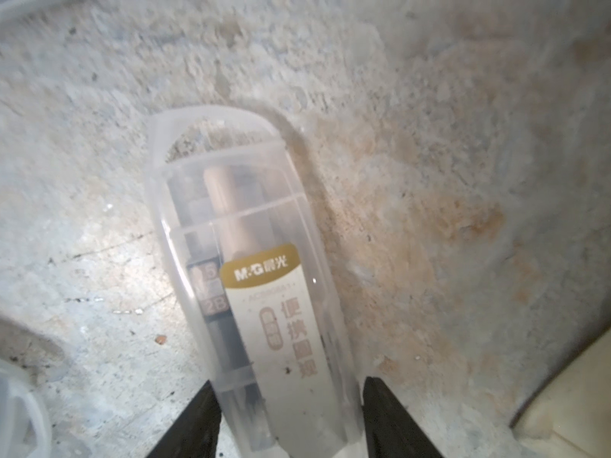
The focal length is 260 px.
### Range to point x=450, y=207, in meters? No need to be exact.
0.10 meters, roughly.

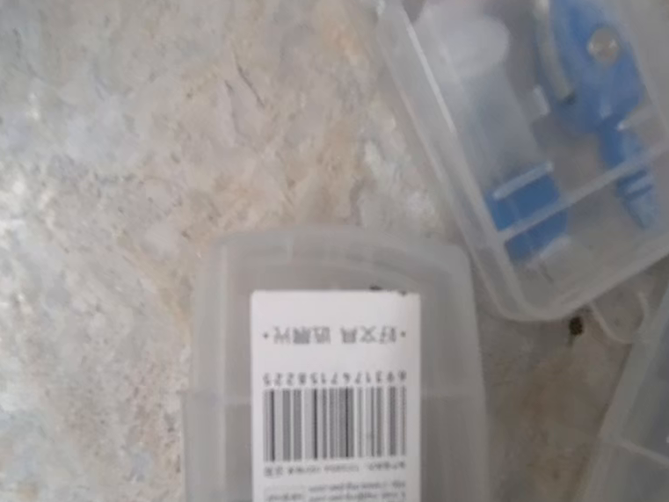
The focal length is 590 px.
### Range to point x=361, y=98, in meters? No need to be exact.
0.11 meters, roughly.

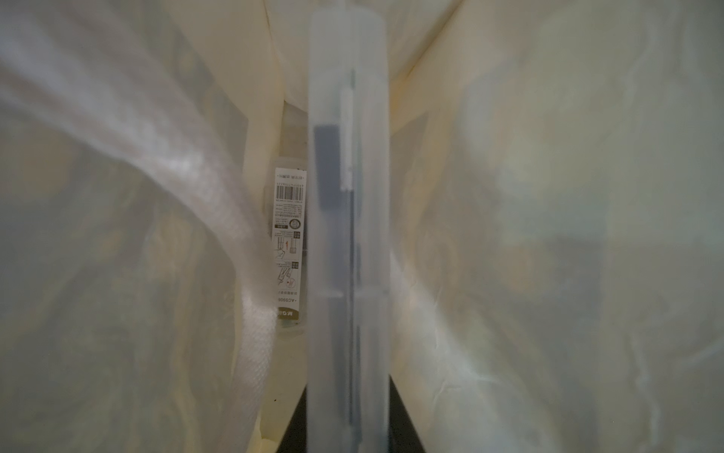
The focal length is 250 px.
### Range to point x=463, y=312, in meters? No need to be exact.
0.11 meters, roughly.

